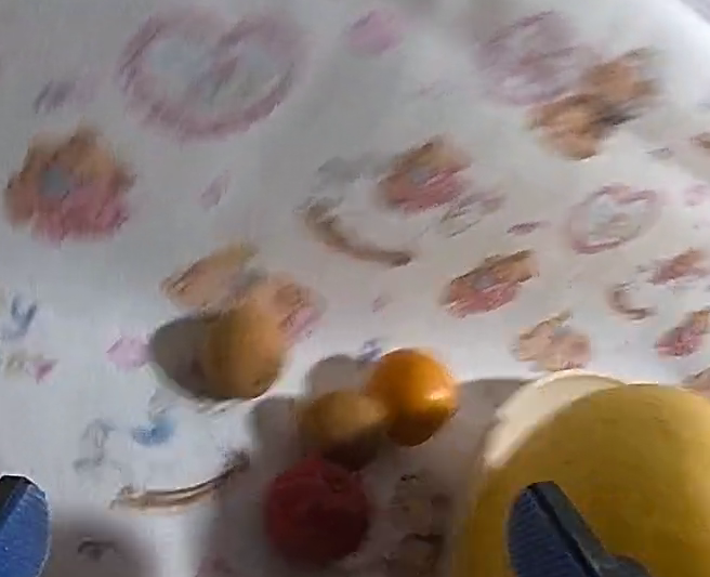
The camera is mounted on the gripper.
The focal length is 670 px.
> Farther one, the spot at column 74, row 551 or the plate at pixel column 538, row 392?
the plate at pixel column 538, row 392
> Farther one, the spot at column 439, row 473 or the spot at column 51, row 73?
the spot at column 439, row 473
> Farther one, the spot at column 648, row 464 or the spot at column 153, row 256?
the spot at column 153, row 256
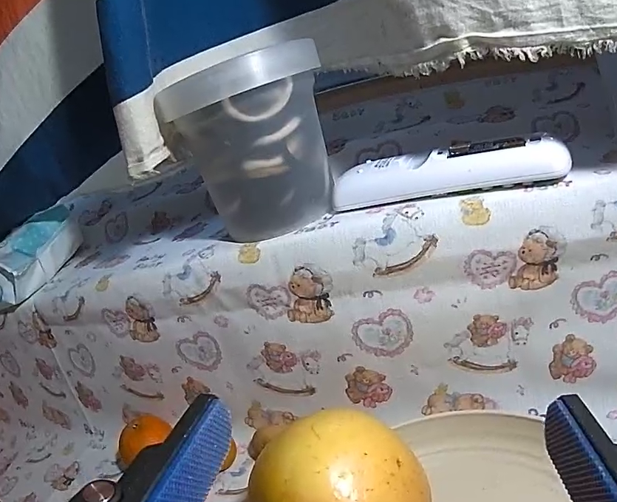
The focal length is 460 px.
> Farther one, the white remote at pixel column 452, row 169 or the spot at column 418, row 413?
the spot at column 418, row 413
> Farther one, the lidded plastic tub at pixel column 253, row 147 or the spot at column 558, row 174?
the lidded plastic tub at pixel column 253, row 147
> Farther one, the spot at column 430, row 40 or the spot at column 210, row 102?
the spot at column 210, row 102
